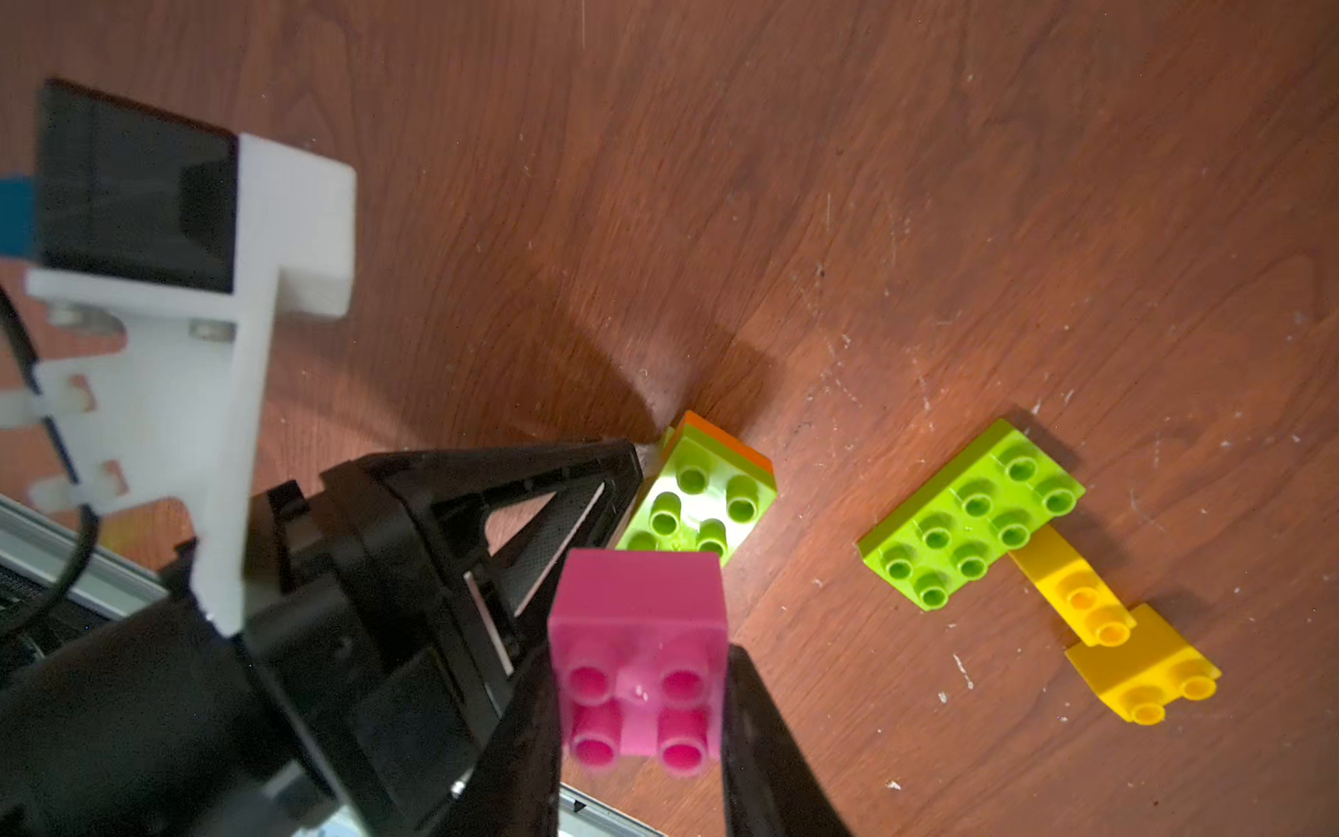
If the pink brick located at (637,602) were pushed directly away from the loose green brick located at (971,515), would it move to the left or right in the image?
left
A list of the two items meant to run from right to left was accidentally written left to right. Which item heads that mistaken list, the loose green brick located at (971,515) or the pink brick located at (637,602)?
the pink brick
Which direction should the loose green brick located at (971,515) be pushed, toward the camera or away from the camera, so it ends up the same distance from the lens as the pink brick located at (637,602)?
toward the camera
